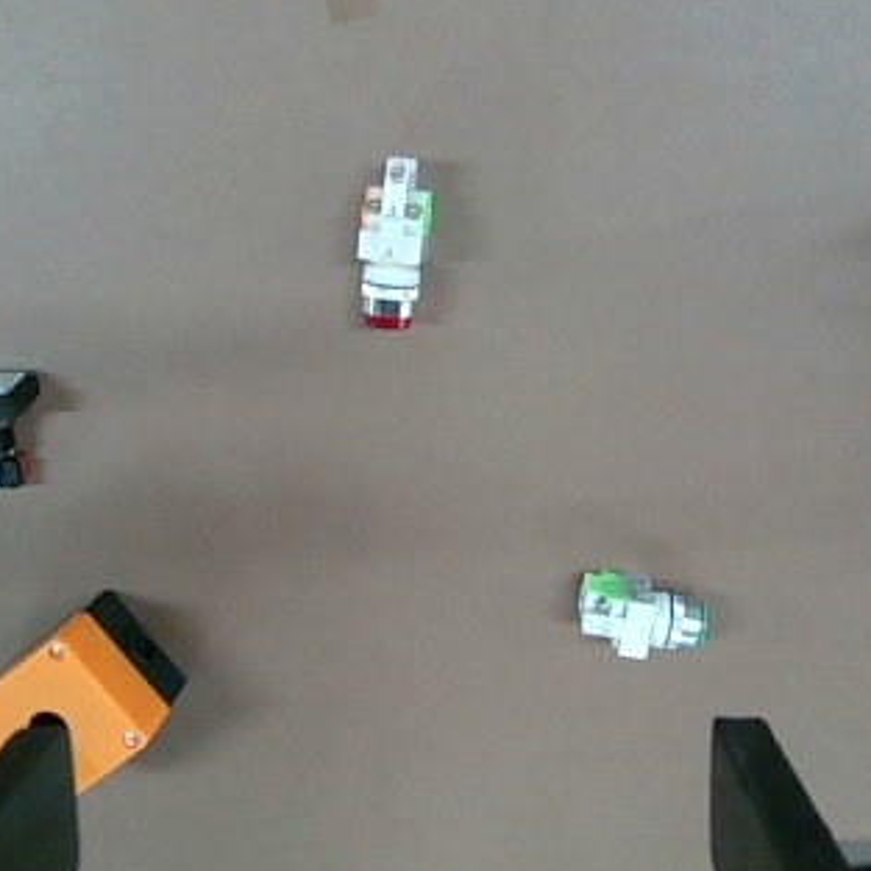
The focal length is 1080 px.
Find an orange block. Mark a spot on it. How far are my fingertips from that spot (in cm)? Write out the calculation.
Where the fingertips would meet: at (400, 748), depth ≈ 16.4 cm
Orange block: at (98, 674), depth ≈ 53.8 cm
Forward = object depth − fingertip depth = 53.8 − 16.4 = 37.4 cm
Right of the fingertips ≈ -17.4 cm
Down from the fingertips ≈ 10.5 cm
Distance = √(forward² + right² + down²) = √(37.4² + (-17.4)² + 10.5²) = 42.6 cm
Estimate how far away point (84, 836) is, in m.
0.63
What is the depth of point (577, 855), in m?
0.61
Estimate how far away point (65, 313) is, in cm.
56.9
